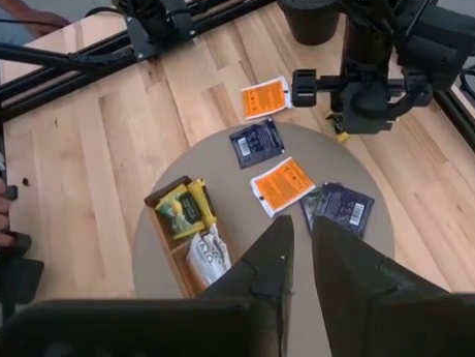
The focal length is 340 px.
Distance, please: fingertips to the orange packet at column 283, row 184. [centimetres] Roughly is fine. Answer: About 39 cm straight-line.
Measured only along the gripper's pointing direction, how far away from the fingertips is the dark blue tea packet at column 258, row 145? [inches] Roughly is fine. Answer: The dark blue tea packet at column 258, row 145: 16 in.
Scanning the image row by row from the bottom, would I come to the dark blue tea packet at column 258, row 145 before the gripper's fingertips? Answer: No.
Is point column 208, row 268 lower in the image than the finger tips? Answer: Yes.
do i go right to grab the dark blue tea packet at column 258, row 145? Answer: no
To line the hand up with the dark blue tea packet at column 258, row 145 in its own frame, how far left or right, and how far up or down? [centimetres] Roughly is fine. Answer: Move the gripper 3 cm left and 9 cm down.
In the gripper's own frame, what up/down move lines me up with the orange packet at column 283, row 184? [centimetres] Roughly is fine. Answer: The up/down move of the end effector in its own frame that lines it up with the orange packet at column 283, row 184 is 14 cm down.
